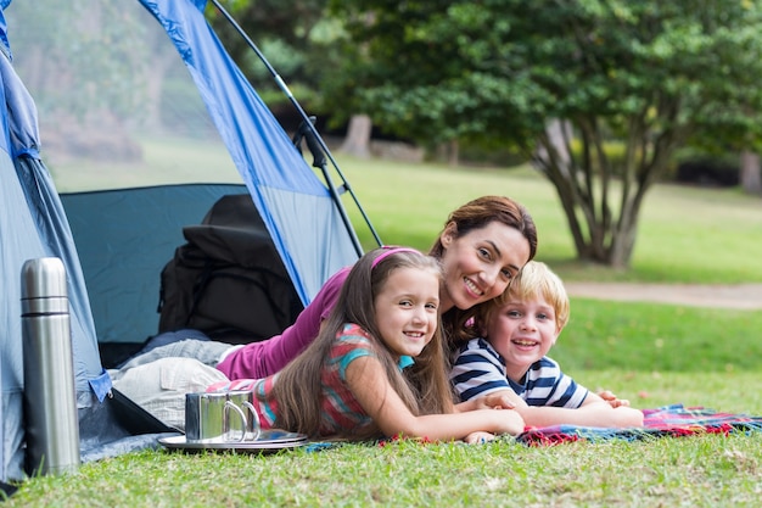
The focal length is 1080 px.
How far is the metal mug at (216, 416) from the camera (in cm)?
335.7
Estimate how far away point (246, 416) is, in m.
3.38
